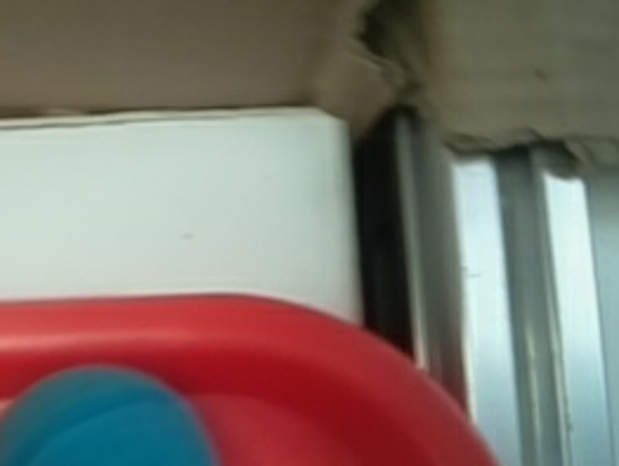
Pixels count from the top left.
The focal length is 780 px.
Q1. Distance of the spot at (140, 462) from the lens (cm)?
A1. 12.3 centimeters

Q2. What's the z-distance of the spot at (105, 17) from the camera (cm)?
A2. 13.4 centimeters

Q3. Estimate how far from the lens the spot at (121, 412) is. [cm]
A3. 12.4 centimeters

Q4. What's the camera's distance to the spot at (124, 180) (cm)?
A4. 16.1 centimeters

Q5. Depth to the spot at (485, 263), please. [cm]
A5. 15.7 centimeters

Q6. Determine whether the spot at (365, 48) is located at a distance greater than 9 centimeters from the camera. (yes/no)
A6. yes

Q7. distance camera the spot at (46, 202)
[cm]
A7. 15.5 centimeters

